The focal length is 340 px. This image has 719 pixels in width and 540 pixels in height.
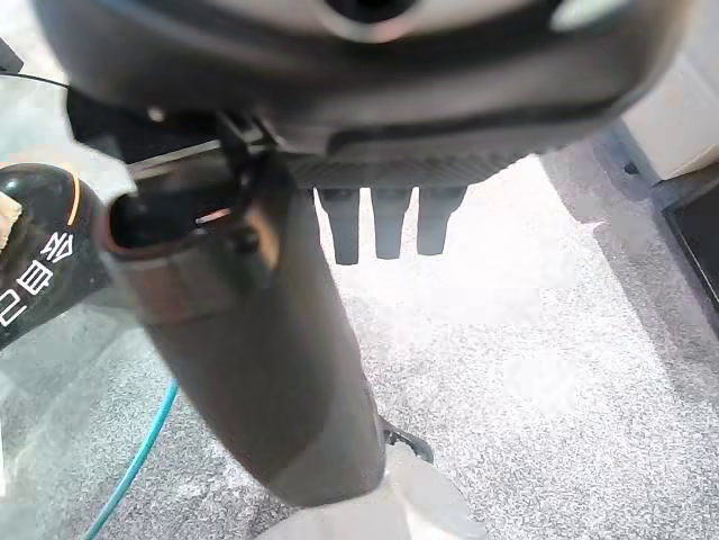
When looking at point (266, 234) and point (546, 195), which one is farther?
point (546, 195)

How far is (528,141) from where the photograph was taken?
5.6cm

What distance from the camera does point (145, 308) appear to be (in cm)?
5.5

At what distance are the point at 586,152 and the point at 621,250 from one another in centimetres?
21.9

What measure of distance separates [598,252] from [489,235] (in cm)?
19.0

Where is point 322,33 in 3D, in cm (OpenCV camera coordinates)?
(-0.5, -2.9, 4.1)

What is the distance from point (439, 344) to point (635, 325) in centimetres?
32.1

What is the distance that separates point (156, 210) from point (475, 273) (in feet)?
1.966

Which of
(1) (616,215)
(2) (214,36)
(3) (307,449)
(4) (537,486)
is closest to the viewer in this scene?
(2) (214,36)

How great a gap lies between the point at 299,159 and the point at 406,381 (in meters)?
0.529

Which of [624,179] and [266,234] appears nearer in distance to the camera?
[266,234]

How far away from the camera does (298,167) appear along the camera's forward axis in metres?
0.063

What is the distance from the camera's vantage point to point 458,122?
5.1 cm

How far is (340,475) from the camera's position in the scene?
91mm

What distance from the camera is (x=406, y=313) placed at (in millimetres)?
589

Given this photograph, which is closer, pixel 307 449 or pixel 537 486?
pixel 307 449

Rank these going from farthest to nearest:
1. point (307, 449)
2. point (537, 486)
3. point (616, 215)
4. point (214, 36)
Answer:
1. point (616, 215)
2. point (537, 486)
3. point (307, 449)
4. point (214, 36)

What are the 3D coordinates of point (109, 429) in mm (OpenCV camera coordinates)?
(-440, 263, 585)

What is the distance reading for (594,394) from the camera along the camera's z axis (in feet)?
1.728

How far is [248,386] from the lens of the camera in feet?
0.215

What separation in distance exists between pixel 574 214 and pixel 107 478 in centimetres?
93.9

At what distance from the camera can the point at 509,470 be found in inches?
19.61

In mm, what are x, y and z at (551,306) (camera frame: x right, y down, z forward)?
(321, 48, 579)
